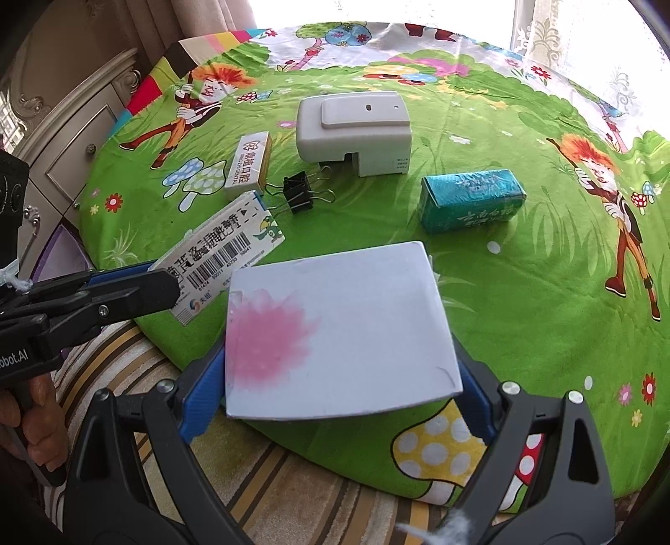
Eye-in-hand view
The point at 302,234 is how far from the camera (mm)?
174 millimetres
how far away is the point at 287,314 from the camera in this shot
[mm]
97 millimetres
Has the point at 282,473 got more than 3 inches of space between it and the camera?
yes
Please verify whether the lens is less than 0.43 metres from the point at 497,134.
yes
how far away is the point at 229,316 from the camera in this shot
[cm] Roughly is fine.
10 centimetres
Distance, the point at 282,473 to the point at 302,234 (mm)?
150 millimetres
